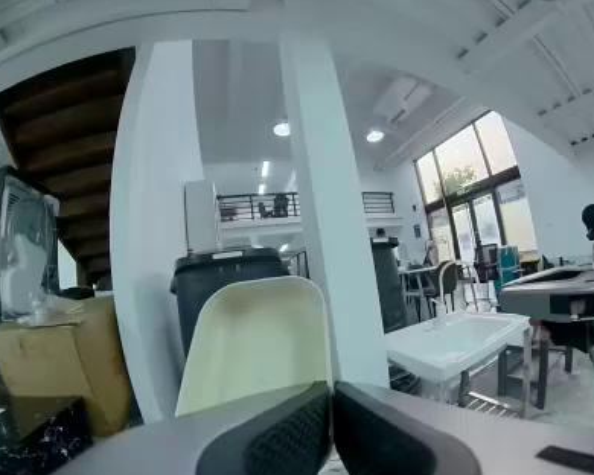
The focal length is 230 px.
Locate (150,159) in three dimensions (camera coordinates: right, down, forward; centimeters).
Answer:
(-85.9, -46.9, 124.3)

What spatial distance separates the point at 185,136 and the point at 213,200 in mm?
841

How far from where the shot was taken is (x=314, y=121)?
95.5 cm

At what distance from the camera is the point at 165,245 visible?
141.0cm

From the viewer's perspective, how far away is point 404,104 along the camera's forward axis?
4.872m

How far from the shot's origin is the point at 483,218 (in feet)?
15.745

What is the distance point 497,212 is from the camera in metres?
4.450

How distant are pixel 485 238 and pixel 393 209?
8.620ft

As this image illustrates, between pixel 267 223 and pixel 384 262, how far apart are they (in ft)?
16.270

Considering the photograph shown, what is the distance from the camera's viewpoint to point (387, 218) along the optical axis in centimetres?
622.1

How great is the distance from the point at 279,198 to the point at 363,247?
5576mm

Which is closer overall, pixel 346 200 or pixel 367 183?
pixel 346 200

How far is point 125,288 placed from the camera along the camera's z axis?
2.851ft

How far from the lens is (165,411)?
80.4 cm

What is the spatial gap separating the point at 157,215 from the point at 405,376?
1858mm

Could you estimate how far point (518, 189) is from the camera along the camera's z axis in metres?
3.960

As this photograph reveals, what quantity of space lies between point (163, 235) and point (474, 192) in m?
6.542

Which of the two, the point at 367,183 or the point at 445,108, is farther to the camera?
the point at 367,183

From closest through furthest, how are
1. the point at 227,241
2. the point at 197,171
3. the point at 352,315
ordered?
the point at 352,315 < the point at 197,171 < the point at 227,241

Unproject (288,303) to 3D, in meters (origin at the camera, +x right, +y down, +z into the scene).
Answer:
(-0.006, 0.042, 0.144)

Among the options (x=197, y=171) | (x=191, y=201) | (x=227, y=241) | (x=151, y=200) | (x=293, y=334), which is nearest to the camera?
(x=293, y=334)

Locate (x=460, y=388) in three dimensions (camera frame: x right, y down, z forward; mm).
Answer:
(865, 802, 881)

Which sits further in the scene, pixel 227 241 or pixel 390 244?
pixel 227 241
